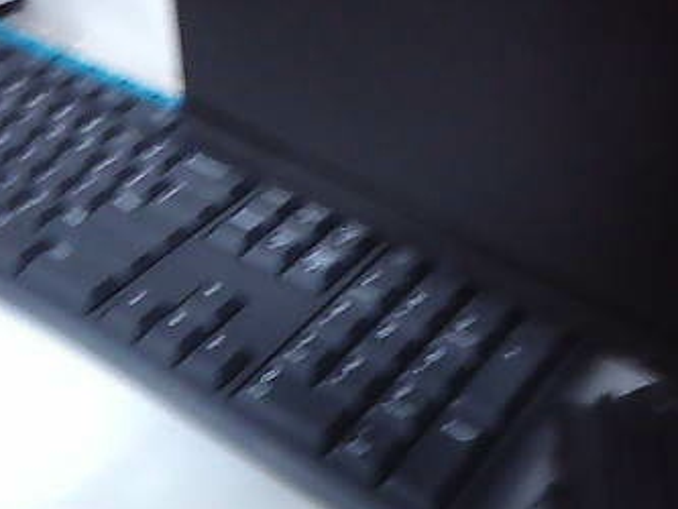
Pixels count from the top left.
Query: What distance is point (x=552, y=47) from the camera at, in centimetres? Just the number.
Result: 20
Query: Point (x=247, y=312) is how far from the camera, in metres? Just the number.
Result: 0.33
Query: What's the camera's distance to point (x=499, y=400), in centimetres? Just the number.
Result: 30
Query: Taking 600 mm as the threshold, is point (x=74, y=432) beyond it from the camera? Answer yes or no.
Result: no
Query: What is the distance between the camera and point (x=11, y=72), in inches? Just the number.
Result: 18
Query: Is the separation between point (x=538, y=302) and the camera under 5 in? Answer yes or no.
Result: no
